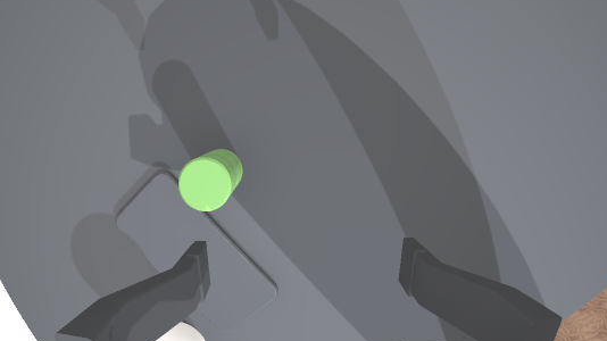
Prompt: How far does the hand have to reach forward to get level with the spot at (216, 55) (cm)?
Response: 12.0 centimeters.

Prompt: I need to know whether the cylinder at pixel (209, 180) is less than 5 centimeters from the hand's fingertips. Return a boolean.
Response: False

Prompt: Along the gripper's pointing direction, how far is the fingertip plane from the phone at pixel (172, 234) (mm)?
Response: 107 millimeters.

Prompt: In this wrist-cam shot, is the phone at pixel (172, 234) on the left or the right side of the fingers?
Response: Left.

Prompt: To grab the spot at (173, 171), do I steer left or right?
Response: Left.

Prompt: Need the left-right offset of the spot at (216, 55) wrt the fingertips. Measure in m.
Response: 0.061 meters to the left.

